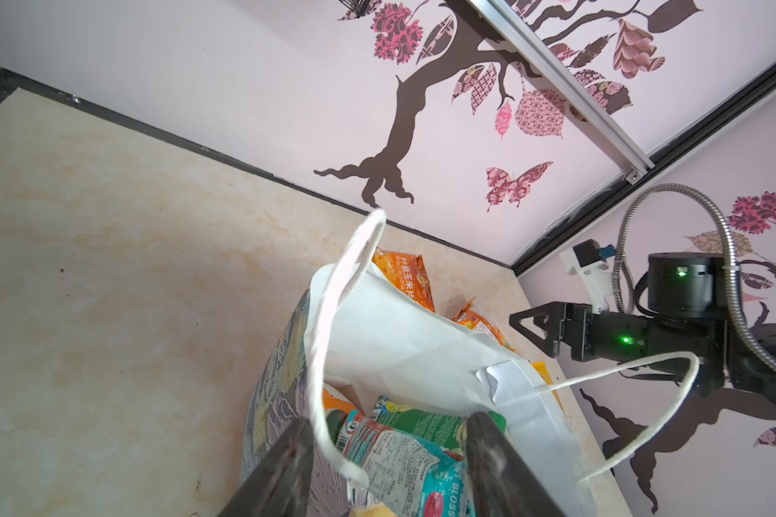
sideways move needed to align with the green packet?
1.8 inches right.
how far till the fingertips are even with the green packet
Approximately 4.9 inches.
